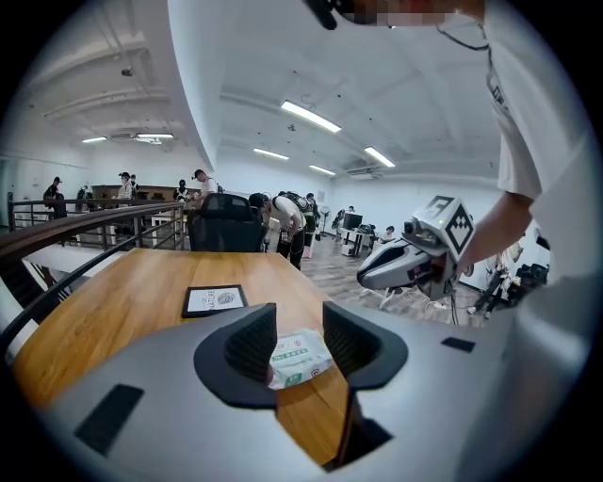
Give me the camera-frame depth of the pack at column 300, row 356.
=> 0.8 feet
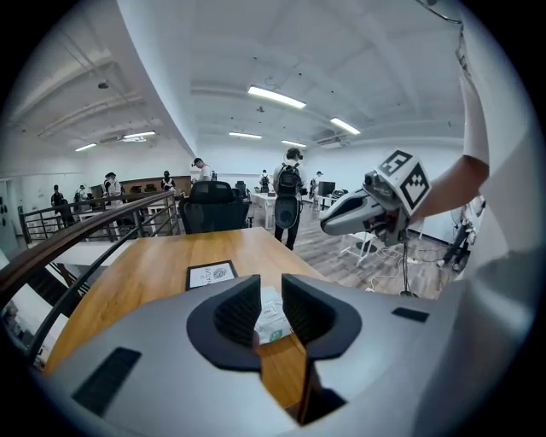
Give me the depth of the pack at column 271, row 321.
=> 0.9 feet
